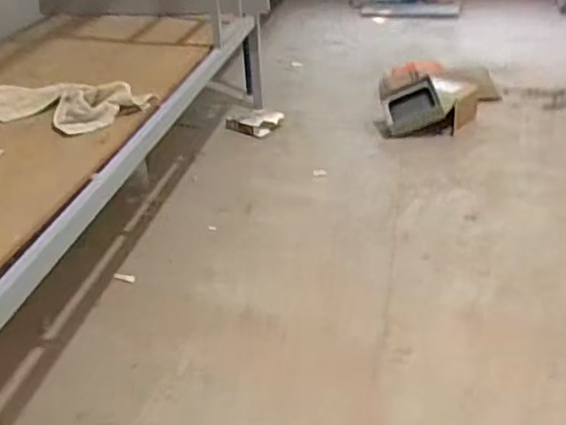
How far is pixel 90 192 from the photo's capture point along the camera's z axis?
46.63 inches

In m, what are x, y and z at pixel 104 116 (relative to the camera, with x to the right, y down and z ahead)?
(-0.400, -0.215, 1.417)

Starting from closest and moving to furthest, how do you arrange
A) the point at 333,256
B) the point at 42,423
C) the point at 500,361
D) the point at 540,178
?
1. the point at 42,423
2. the point at 500,361
3. the point at 333,256
4. the point at 540,178

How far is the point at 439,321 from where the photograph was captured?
4.742 feet

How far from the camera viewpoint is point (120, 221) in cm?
186.5

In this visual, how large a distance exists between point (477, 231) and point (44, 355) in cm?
114.1

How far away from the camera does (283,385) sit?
127.0cm

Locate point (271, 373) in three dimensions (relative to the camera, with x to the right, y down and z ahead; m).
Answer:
(-0.023, 0.328, 1.294)

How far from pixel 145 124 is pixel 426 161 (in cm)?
105.1

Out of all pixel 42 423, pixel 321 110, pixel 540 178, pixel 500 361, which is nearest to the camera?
pixel 42 423

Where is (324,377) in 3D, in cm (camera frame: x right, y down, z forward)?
(8.5, 33.3, 128.4)

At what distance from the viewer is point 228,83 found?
2.754 m

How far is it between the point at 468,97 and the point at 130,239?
49.49 inches

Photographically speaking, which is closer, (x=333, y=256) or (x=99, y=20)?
(x=333, y=256)

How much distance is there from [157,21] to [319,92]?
0.798 meters

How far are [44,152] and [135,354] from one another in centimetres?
47.1

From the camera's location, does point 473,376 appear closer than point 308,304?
Yes

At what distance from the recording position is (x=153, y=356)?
4.448ft

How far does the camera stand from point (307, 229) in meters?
1.733

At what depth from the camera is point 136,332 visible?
1.412 m

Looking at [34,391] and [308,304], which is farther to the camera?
[308,304]

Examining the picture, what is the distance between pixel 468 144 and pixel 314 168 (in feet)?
1.812

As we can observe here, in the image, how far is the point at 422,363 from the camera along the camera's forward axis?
1.327 meters
